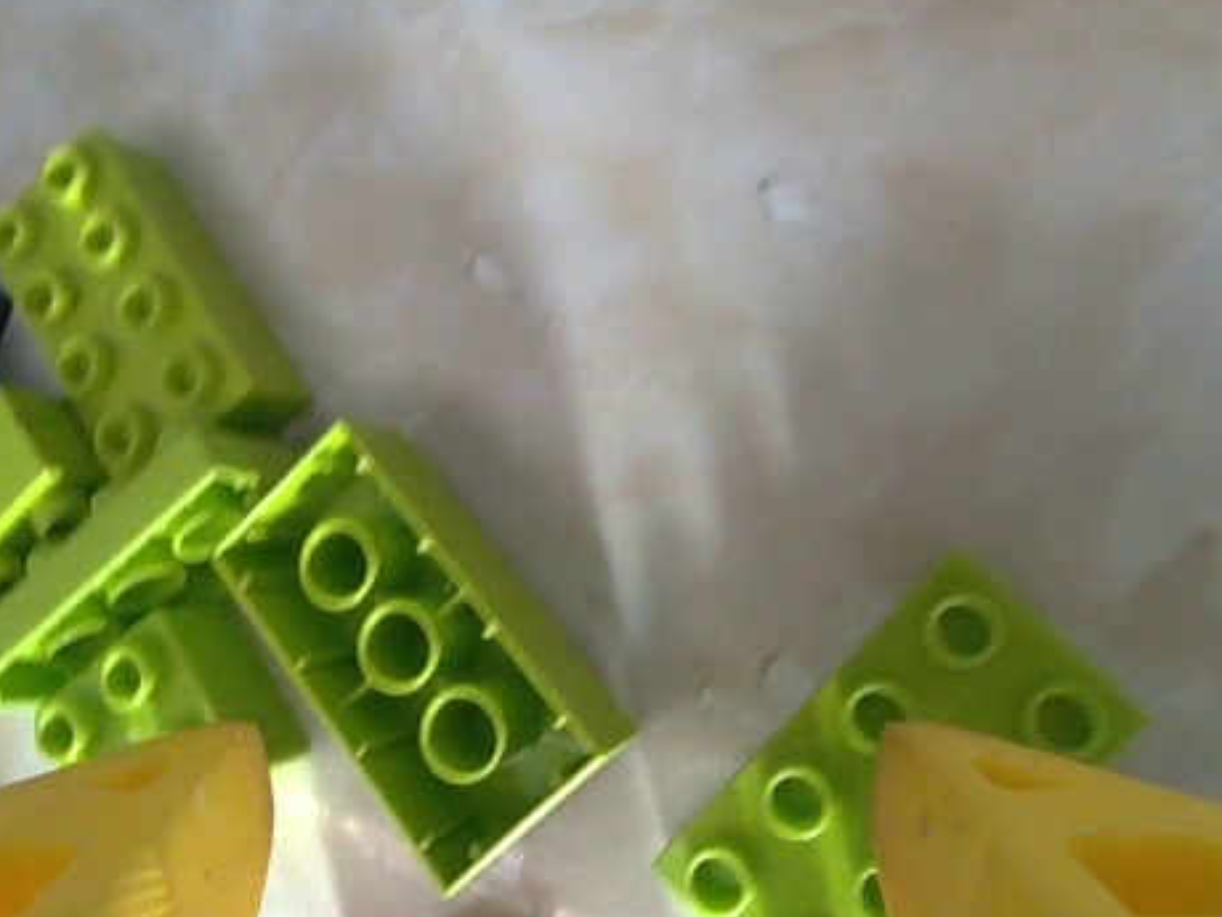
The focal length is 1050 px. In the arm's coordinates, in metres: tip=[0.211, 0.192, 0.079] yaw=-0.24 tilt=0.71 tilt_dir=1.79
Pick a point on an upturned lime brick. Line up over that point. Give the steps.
Upturned lime brick: pixel (421, 649)
Going straight down, the gripper lands at: (733, 687)
Error right in the image ≈ -0.044 m
Error up in the image ≈ 0.006 m
Image right, in the arm's axes = (cos(yaw), sin(yaw)) = (cos(-0.24), sin(-0.24)) = (0.971, -0.238)
Image up, in the arm's axes = (-sin(yaw), cos(yaw)) = (0.238, 0.971)
Move = error right × image right + error up × image up = -0.044 × (0.971, -0.238) + 0.006 × (0.238, 0.971) = (-0.041, 0.016) m
New position = tip + move = (0.211, 0.192) + (-0.041, 0.016) = (0.170, 0.208) m
Distance to move = √((-0.041)² + 0.016²) = 0.044 m
Already lined up (within 0.02 m)? 0.044 ≥ 0.02, so no
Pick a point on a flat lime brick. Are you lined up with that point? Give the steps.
Flat lime brick: pixel (848, 758)
Going straight down, the gripper lands at: (733, 687)
Error right in the image ≈ 0.018 m
Error up in the image ≈ -0.008 m
Image right, in the arm's axes = (cos(yaw), sin(yaw)) = (cos(-0.24), sin(-0.24)) = (0.971, -0.238)
Image up, in the arm's axes = (-sin(yaw), cos(yaw)) = (0.238, 0.971)
Move = error right × image right + error up × image up = 0.018 × (0.971, -0.238) + (-0.008) × (0.238, 0.971) = (0.016, -0.012) m
New position = tip + move = (0.211, 0.192) + (0.016, -0.012) = (0.227, 0.180) m
Distance to move = √(0.016² + (-0.012)²) = 0.02000 m
Lined up (within 0.02 m)? 0.02000 ≥ 0.02, so no
